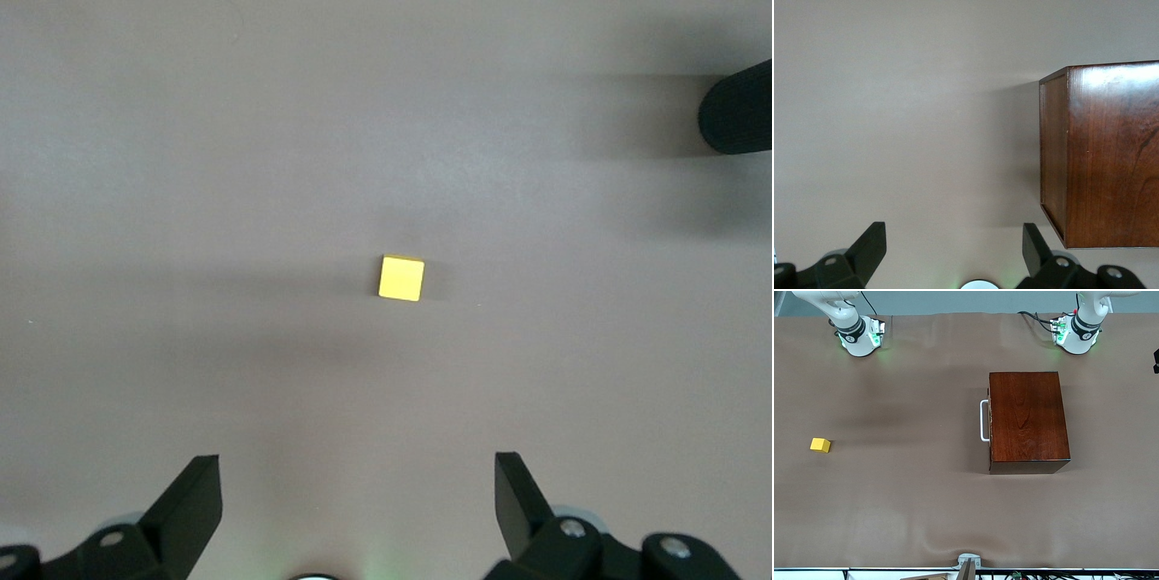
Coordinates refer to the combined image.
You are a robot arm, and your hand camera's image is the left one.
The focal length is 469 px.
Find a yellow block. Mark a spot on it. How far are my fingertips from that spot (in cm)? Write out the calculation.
Where the fingertips would meet: pixel (357, 462), depth ≈ 16.4 cm
Yellow block: pixel (402, 278), depth ≈ 57.3 cm
Forward = object depth − fingertip depth = 57.3 − 16.4 = 40.9 cm
Right of the fingertips ≈ 2.7 cm
Down from the fingertips ≈ -7.6 cm
Distance = √(forward² + right² + down²) = √(40.9² + 2.7² + (-7.6)²) = 41.7 cm
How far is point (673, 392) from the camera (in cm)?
64.1
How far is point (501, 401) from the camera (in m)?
0.647
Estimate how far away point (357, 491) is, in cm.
67.5
